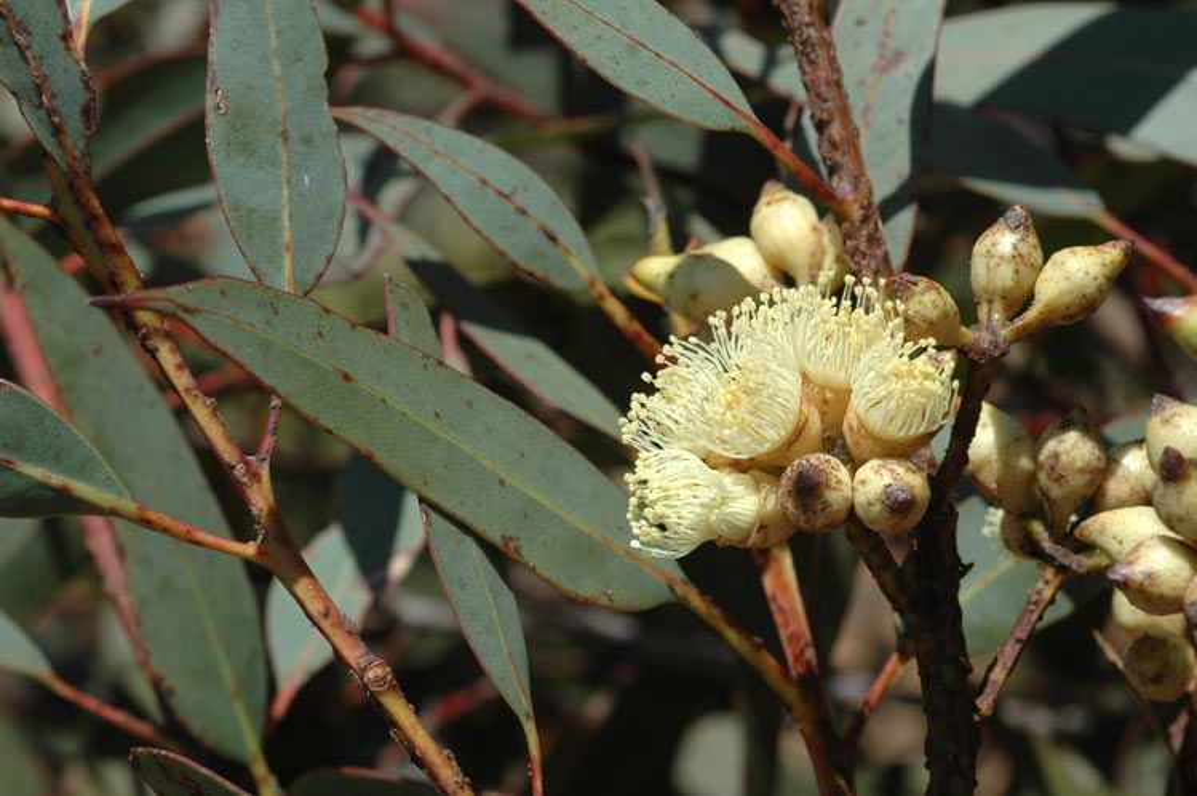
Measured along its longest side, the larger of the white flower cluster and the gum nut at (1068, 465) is the white flower cluster.
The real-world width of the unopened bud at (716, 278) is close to 10 millimetres.
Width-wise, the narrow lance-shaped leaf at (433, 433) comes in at 16 millimetres.
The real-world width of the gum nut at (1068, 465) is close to 9 millimetres.
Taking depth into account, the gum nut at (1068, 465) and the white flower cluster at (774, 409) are 39 millimetres apart.
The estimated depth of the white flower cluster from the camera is 305 millimetres.
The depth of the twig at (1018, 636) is 303 millimetres.
